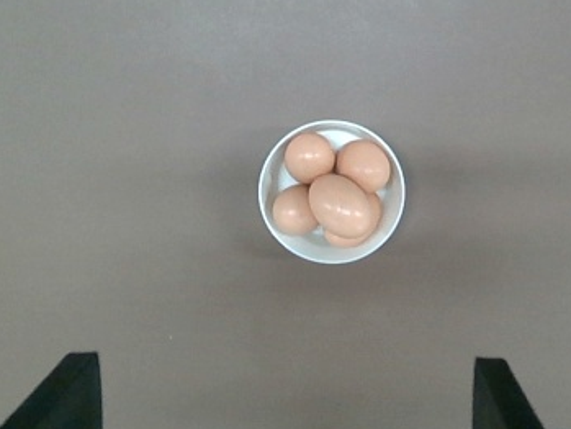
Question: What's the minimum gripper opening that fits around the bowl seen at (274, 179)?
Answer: The span of the bowl seen at (274, 179) from edge to edge is 12.1 centimetres.

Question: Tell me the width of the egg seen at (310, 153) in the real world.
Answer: For the egg seen at (310, 153), the width is 4.0 centimetres.

